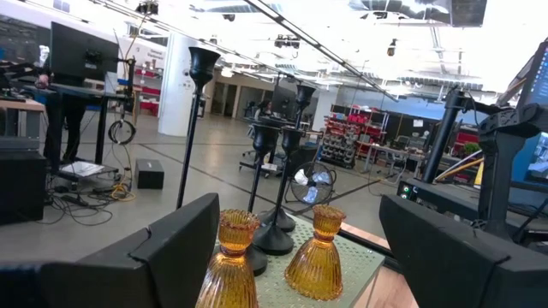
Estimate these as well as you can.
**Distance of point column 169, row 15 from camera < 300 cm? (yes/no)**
No.

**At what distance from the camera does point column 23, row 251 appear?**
171 cm from the camera.

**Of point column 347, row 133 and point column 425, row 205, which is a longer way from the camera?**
My answer is point column 347, row 133.

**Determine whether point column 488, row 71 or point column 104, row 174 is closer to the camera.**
Point column 104, row 174, I think.

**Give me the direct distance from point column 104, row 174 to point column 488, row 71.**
Around 591 cm, point to point.

